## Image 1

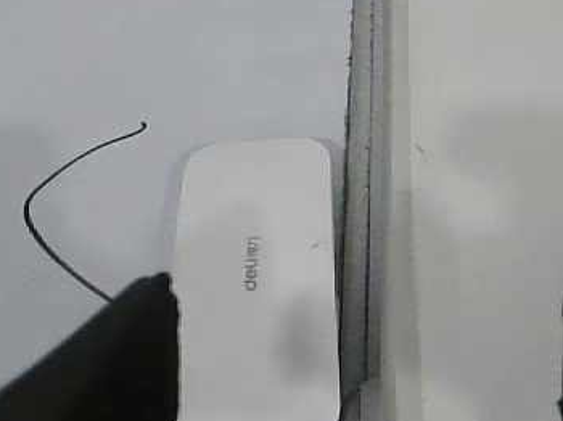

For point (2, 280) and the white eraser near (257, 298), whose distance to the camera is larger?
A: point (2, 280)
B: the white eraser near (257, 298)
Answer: A: point (2, 280)
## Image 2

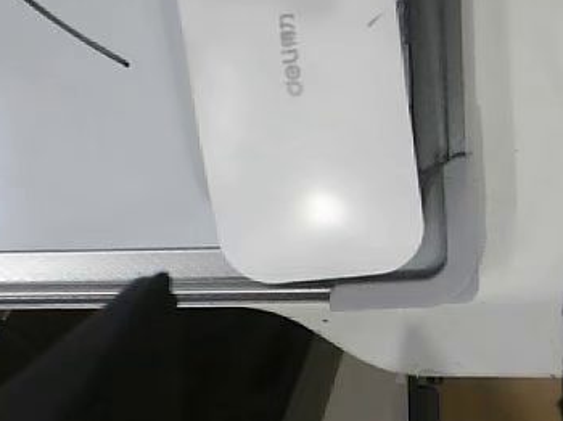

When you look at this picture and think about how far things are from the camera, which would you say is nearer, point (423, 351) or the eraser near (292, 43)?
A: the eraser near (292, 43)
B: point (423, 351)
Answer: A: the eraser near (292, 43)
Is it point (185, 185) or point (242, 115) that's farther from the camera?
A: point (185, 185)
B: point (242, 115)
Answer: A: point (185, 185)
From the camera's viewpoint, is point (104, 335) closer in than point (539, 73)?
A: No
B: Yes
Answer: B: Yes
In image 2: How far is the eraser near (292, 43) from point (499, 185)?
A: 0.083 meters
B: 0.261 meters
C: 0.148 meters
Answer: A: 0.083 meters
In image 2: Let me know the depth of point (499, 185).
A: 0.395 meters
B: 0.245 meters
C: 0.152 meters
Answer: B: 0.245 meters
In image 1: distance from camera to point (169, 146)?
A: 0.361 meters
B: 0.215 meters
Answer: A: 0.361 meters
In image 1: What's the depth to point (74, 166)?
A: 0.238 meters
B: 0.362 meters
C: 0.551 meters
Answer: B: 0.362 meters
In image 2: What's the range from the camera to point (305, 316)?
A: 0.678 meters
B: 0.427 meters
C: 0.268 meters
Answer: C: 0.268 meters
